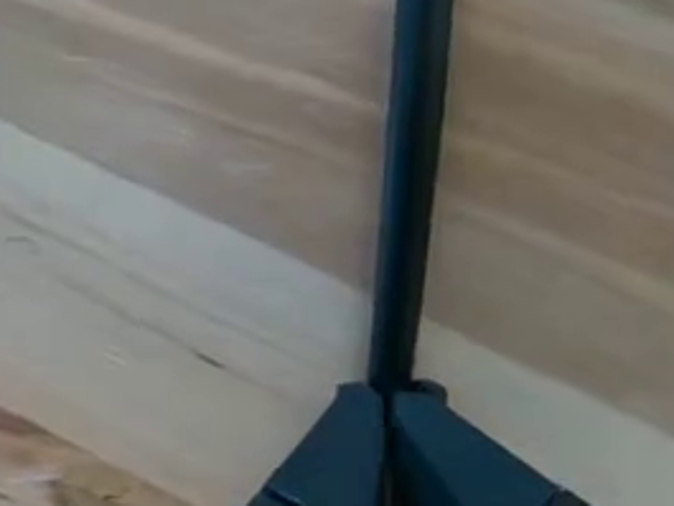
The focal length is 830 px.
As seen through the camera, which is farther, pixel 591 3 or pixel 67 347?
pixel 67 347

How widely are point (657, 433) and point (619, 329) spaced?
0.049 feet

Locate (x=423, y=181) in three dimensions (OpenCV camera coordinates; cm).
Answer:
(1.0, -0.8, 9.8)

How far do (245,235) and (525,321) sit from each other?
0.120 feet

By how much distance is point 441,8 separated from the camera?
0.304 ft

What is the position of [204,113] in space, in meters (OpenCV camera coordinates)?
(-0.016, -0.017, 0.101)

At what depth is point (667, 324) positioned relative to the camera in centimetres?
9.9

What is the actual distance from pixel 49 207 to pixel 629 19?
0.244 ft

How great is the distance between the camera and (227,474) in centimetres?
11.6

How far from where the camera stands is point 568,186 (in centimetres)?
9.6

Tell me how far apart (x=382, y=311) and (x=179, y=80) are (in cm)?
3.8

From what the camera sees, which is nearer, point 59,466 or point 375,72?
point 375,72

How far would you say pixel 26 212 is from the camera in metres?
0.109

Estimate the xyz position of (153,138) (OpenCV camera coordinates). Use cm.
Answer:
(-2.3, -1.4, 10.3)

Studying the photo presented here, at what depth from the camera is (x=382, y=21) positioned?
0.094 meters

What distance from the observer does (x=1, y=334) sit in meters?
0.116

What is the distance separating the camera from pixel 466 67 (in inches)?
3.71

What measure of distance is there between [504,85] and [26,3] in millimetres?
59

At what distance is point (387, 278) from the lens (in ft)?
0.336

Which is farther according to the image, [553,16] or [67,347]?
[67,347]
